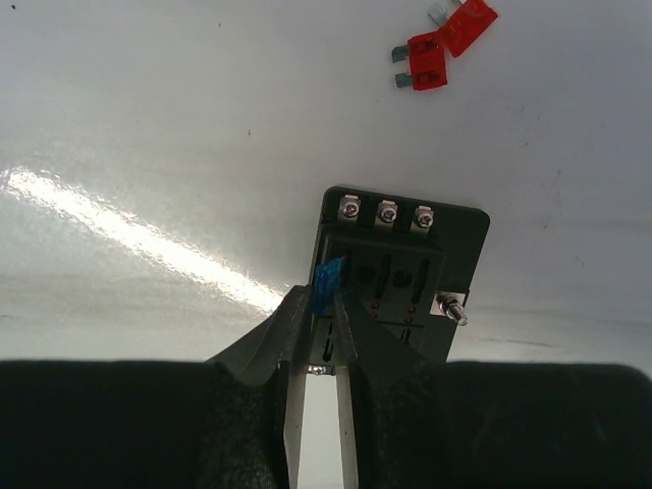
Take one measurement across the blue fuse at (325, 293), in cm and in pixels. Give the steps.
True size ≈ 2.0 cm
Endpoints: (322, 316), (330, 261)
Size in the image = √((330 - 322)² + (316 - 261)²) = 56 px
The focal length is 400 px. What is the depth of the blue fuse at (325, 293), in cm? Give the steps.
Depth = focal length · true size / size in the image = 400 · 2.0 / 56 = 14.3 cm
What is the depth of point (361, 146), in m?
0.155
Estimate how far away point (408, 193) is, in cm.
16.4
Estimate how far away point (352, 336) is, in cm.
9.4
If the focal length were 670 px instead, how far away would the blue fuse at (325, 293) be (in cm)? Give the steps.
Depth = focal length · true size / size in the image = 670 · 2.0 / 56 = 23.9 cm
